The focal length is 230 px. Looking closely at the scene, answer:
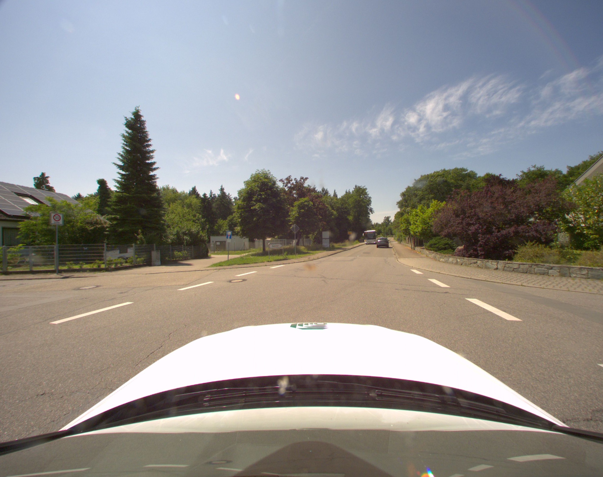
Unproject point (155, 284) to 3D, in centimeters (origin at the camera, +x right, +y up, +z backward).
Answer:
(-573, -178, -862)

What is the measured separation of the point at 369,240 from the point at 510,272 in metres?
43.0

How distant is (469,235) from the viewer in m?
12.8

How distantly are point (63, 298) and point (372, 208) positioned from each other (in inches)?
2780

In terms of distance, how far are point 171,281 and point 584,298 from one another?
12.8 meters

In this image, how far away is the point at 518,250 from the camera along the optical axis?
10.6 meters

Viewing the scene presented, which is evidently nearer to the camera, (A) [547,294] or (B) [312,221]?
(A) [547,294]

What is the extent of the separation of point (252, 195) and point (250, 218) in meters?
3.04

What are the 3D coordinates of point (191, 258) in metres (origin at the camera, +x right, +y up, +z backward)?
(-12.59, -2.36, -24.83)

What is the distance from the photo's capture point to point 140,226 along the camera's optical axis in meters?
19.5

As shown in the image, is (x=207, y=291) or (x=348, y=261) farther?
(x=348, y=261)

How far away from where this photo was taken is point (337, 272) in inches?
396

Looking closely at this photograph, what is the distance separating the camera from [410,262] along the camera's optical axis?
13863 mm

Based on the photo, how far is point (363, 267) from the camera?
12107 millimetres

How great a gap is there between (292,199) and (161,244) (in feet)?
63.1

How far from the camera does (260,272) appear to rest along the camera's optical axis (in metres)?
11.1

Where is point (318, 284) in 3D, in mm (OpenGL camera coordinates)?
(437, -1562, -7514)

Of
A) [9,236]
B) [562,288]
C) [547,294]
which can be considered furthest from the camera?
[9,236]

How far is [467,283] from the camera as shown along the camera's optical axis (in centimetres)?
751

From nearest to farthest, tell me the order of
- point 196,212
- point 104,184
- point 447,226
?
1. point 447,226
2. point 104,184
3. point 196,212

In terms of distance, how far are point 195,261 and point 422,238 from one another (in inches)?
855

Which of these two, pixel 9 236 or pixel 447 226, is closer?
pixel 447 226

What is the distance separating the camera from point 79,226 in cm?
1752
